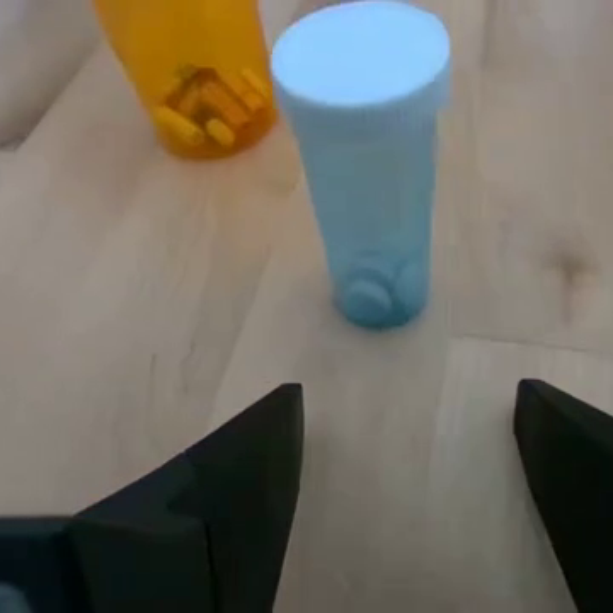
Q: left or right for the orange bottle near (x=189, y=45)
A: left
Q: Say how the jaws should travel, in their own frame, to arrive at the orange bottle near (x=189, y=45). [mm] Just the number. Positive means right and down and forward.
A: (-51, -69, 51)
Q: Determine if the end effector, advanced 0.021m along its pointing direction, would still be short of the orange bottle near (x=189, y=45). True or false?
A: True
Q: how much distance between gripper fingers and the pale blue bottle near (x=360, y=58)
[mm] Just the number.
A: 63
